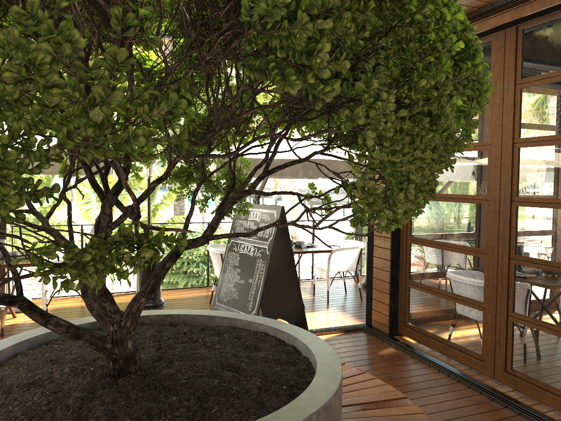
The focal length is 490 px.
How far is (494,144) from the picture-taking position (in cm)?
393

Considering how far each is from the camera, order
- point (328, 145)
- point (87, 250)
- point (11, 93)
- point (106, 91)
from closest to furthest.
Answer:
1. point (11, 93)
2. point (106, 91)
3. point (87, 250)
4. point (328, 145)

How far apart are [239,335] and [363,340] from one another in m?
2.75

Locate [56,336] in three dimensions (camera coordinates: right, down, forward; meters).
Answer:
(-1.14, 0.69, 2.47)

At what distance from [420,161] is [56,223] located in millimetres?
10219

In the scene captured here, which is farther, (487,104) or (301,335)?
(487,104)

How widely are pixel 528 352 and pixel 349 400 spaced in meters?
1.96

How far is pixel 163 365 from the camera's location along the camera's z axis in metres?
2.01

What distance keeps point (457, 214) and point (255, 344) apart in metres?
2.69

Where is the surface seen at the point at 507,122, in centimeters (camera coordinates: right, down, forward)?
(178, -62, 381)

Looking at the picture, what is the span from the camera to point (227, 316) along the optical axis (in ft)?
9.03

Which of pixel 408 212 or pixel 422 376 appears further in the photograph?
pixel 422 376

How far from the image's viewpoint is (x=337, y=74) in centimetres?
232

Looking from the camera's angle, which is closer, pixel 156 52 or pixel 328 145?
pixel 328 145

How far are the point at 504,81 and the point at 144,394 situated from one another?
11.4ft

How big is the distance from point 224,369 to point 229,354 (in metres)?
0.14

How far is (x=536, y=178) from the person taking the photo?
3597mm

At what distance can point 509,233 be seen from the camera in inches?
150

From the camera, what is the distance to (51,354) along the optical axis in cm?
219

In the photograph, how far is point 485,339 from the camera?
404 centimetres

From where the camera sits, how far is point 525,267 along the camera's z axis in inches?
145

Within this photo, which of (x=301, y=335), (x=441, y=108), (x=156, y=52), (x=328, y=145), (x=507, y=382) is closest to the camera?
(x=441, y=108)

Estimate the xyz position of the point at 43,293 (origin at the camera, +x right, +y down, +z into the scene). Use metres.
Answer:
(-2.53, 0.98, 5.19)
